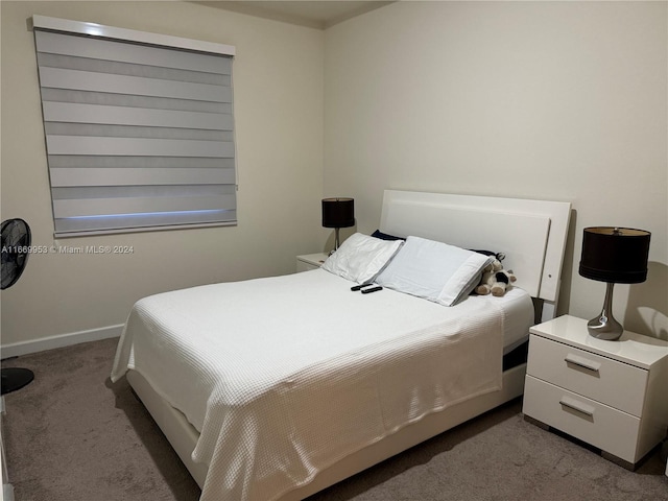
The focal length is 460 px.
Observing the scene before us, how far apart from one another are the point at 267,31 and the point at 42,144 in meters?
1.97

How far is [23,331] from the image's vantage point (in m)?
3.21

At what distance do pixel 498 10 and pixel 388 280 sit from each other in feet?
5.84

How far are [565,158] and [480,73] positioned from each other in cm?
80

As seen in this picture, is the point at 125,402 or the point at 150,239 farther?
the point at 150,239

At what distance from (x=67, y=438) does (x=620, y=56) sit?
11.0 feet

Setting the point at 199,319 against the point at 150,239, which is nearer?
the point at 199,319

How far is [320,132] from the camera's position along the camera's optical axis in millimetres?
4391

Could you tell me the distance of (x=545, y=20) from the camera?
2.61 m

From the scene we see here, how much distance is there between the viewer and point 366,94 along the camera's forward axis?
12.6ft

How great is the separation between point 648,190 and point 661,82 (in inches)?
20.1

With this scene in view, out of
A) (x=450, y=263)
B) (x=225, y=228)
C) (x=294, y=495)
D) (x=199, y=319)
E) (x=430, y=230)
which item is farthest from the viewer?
(x=225, y=228)

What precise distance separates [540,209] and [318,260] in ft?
5.94

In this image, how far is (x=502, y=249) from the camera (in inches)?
112

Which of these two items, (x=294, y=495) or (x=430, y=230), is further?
(x=430, y=230)

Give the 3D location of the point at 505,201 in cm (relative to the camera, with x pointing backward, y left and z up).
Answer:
(-287, -106, 30)

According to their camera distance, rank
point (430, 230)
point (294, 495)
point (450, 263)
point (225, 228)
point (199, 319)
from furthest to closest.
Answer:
point (225, 228), point (430, 230), point (450, 263), point (199, 319), point (294, 495)

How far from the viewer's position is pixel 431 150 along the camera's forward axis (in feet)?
11.0

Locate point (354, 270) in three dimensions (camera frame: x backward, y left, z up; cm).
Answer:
(-311, -14, -14)

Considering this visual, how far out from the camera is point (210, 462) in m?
1.64

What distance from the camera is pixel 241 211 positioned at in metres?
4.02

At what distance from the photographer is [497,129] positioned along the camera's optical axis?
9.64 ft

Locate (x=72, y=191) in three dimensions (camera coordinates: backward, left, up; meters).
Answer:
(-3.24, 1.83, 0.41)
